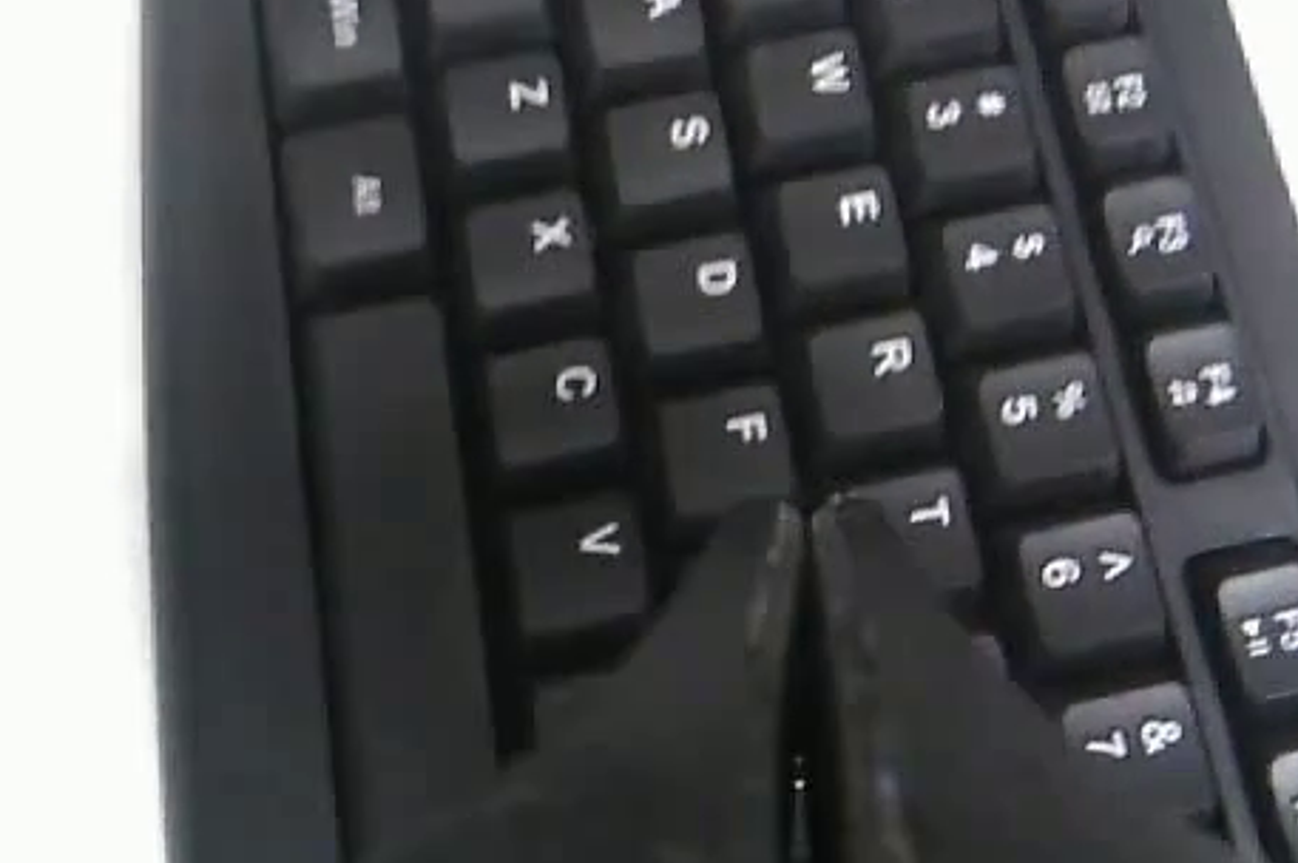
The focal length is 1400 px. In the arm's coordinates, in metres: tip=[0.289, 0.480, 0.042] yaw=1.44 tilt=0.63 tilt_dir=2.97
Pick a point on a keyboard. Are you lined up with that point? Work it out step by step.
Keyboard: pixel (697, 112)
Where the gripper would land if lowered straight down: (785, 674)
Error right in the picture ≈ -0.012 m
Error up in the picture ≈ 0.068 m
Picture right, in the arm's axes = (cos(yaw), sin(yaw)) = (cos(1.44), sin(1.44)) = (0.130, 0.991)
Picture up, in the arm's axes = (-sin(yaw), cos(yaw)) = (-0.991, 0.130)
Move = error right · picture right + error up · picture up = -0.012 · (0.130, 0.991) + 0.068 · (-0.991, 0.130) = (-0.069, -0.003) m
Target = tip + move = (0.289, 0.480) + (-0.069, -0.003) = (0.220, 0.477) m
Length of the move = √((-0.069)² + (-0.003)²) = 0.069 m
Lined up (within 0.02 m)? 0.069 ≥ 0.02, so no
